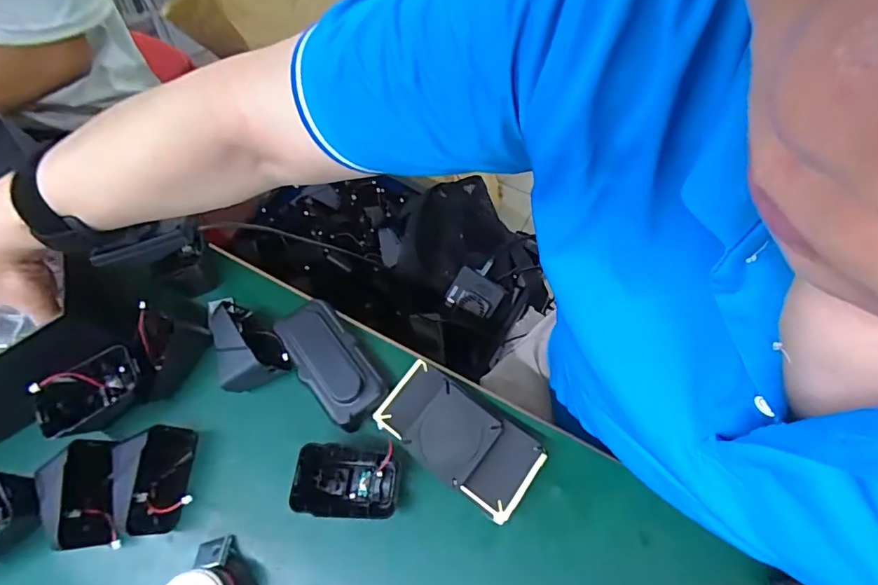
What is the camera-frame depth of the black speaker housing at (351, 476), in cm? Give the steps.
Edge pixels: (291, 484), (400, 484)
Actual size across the view ≈ 7.7 cm
Size in pixels = 400 - 291 = 109 px
Focal length ≈ 500 px
Depth = focal length * actual size / size in pixels = 500 * 7.7 / 109 = 35.3 cm
